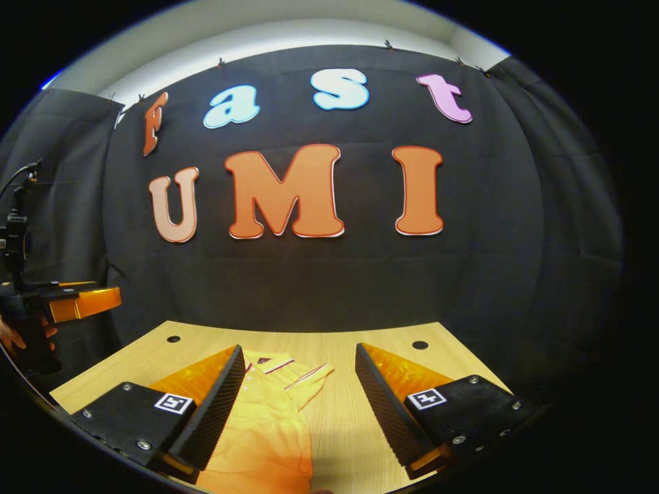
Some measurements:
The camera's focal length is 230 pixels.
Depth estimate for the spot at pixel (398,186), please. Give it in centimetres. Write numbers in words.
Sixty-one centimetres

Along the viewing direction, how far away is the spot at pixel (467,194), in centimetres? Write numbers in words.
Sixty-one centimetres

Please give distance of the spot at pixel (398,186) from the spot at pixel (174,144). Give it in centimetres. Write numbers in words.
Seventy-eight centimetres

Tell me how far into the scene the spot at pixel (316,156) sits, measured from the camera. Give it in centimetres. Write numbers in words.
Fifty-nine centimetres

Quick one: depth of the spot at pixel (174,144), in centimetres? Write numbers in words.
Fifty-seven centimetres

